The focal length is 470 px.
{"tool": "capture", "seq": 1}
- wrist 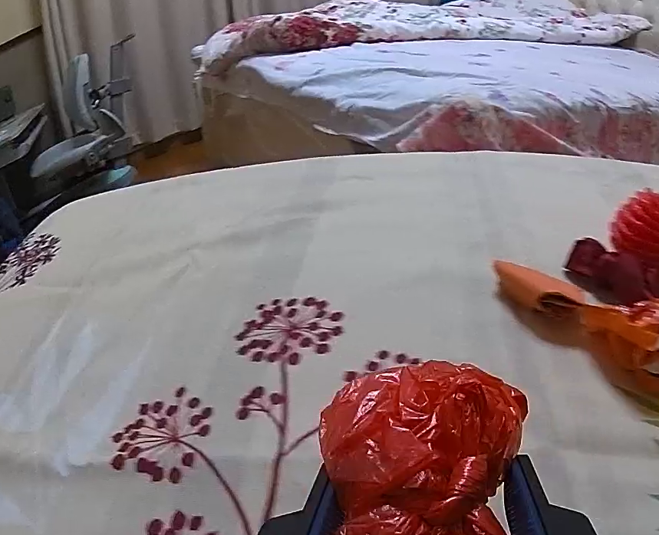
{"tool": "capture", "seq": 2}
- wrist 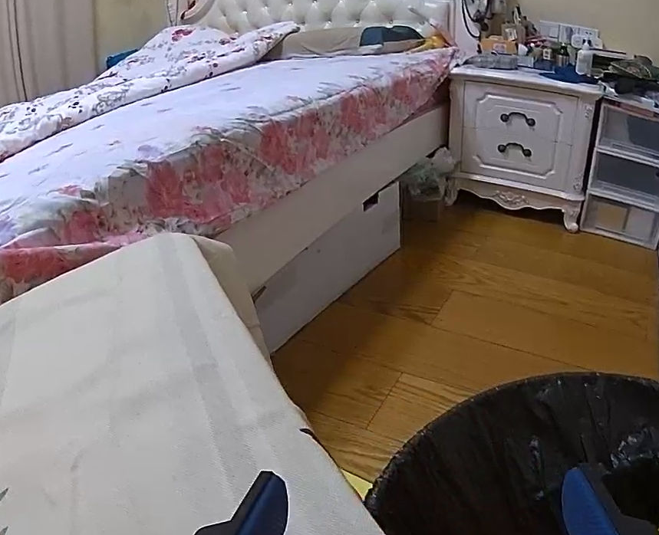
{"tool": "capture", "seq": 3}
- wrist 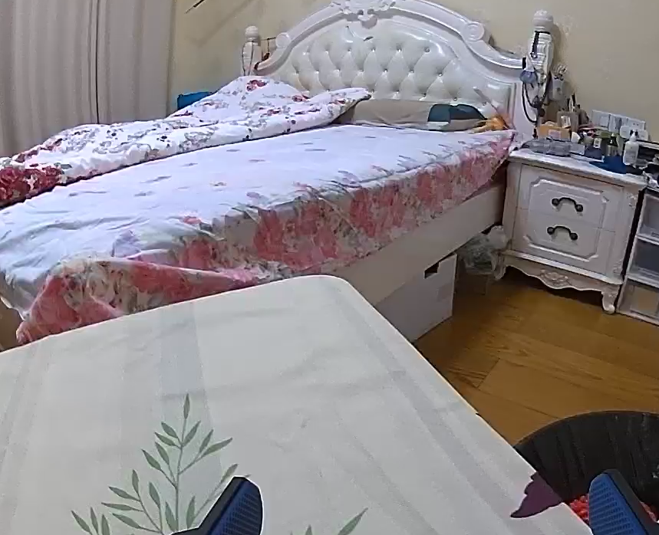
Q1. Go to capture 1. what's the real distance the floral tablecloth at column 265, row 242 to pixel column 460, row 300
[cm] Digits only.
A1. 14.5

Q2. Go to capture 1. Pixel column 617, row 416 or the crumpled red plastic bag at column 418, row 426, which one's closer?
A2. crumpled red plastic bag at column 418, row 426

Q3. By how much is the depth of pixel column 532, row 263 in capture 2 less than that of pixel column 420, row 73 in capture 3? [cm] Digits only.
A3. 76.7

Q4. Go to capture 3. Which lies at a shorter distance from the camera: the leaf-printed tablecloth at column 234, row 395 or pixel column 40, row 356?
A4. leaf-printed tablecloth at column 234, row 395

